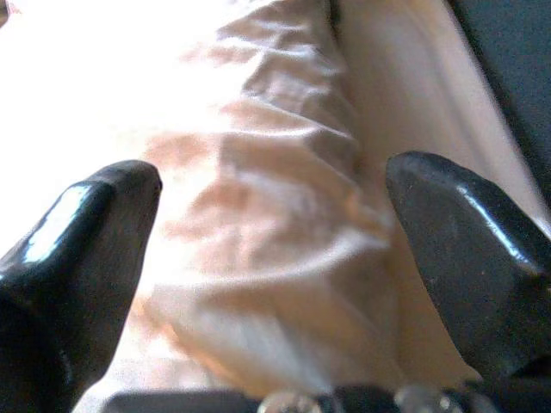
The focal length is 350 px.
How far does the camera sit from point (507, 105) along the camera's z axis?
0.309 m

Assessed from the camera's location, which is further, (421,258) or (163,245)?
(163,245)

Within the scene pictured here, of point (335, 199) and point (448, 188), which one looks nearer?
point (448, 188)

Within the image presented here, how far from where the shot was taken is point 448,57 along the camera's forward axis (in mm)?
376

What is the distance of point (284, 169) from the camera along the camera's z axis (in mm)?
157

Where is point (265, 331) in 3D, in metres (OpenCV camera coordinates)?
(-0.003, 0.044, 0.116)

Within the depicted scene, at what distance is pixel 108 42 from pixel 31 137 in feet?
0.312

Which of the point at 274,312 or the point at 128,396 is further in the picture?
the point at 274,312

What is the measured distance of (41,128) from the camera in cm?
21.0

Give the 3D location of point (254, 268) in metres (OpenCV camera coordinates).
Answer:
(-0.007, 0.024, 0.126)

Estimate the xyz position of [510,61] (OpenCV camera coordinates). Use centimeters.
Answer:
(20.2, -11.9, 29.7)

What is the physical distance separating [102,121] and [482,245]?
192 millimetres

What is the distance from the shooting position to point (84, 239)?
6.1 centimetres

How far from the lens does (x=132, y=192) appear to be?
7.9 cm

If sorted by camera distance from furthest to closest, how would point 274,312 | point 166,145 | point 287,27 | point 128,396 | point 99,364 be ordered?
1. point 287,27
2. point 166,145
3. point 274,312
4. point 99,364
5. point 128,396

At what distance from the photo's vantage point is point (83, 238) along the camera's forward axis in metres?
0.060

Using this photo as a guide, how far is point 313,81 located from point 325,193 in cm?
7.3

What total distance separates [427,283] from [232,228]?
0.075 meters

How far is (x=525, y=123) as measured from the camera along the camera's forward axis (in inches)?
11.22

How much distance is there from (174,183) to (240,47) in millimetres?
106

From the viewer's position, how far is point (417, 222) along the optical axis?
86 mm

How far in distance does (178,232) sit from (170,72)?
0.389 ft

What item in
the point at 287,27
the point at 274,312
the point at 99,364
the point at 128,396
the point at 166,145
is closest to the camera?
the point at 128,396
